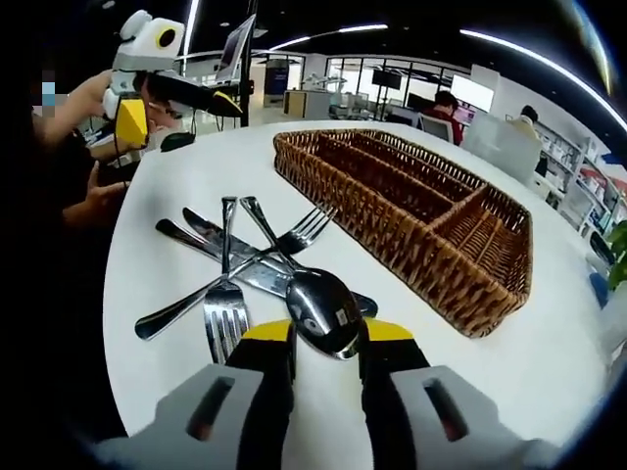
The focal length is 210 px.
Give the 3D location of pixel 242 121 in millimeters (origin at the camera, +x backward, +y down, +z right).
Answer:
(-712, -427, -331)

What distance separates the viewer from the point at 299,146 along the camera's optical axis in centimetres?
32.0

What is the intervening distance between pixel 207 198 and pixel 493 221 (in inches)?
16.05

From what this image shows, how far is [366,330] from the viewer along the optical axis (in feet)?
0.320

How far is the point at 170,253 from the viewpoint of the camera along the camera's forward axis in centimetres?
14.6

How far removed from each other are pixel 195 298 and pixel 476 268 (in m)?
0.189

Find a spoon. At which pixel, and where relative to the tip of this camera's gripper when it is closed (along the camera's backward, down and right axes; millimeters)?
[321,308], offset (17, -9, -13)

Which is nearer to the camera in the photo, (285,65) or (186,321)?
(186,321)

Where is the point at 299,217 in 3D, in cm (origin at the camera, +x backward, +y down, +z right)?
(-21.3, -1.0, -2.6)

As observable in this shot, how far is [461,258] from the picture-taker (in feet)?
0.367

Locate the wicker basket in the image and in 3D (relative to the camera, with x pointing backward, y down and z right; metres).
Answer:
[421,211], at (-0.216, -0.019, 0.110)

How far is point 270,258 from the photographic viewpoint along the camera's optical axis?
0.161m

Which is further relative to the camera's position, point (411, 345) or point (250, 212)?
point (250, 212)

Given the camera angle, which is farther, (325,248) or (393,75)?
(393,75)

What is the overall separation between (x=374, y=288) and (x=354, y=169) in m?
0.184

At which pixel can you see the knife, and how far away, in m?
(240, 257), 0.156 m

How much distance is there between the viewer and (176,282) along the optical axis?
123 millimetres

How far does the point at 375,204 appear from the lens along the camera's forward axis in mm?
163

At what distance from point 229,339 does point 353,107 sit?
18.373 ft

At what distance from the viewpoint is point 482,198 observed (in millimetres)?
266
